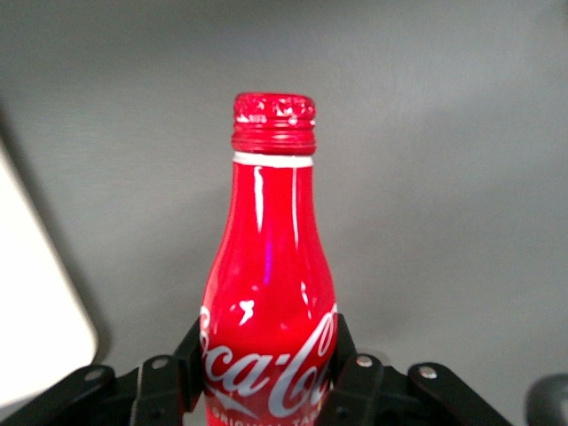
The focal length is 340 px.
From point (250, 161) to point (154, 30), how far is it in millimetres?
218

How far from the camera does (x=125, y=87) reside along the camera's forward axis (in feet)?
0.87

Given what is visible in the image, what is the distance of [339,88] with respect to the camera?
274 millimetres

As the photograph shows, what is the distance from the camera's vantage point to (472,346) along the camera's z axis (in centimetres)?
31.6

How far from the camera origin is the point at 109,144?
10.65 inches

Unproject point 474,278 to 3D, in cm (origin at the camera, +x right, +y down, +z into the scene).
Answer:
(16.8, 5.8, 30.6)

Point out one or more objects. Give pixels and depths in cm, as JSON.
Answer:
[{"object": "red cap", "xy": [274, 120], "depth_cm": 10.3}, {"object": "bottle", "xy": [269, 293], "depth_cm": 10.5}]

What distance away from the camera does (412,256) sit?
0.30 m

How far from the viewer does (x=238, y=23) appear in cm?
26.3

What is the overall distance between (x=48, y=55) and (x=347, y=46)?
0.757ft

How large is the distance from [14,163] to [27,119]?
0.121 feet

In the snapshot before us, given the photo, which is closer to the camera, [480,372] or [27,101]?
[27,101]

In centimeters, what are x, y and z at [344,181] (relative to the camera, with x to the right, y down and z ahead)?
(4.7, -2.7, 28.5)

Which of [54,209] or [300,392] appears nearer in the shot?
[300,392]

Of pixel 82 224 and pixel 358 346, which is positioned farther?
pixel 358 346

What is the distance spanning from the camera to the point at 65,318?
0.939 ft

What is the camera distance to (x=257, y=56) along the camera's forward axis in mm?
267

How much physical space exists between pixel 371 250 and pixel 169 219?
0.17 m
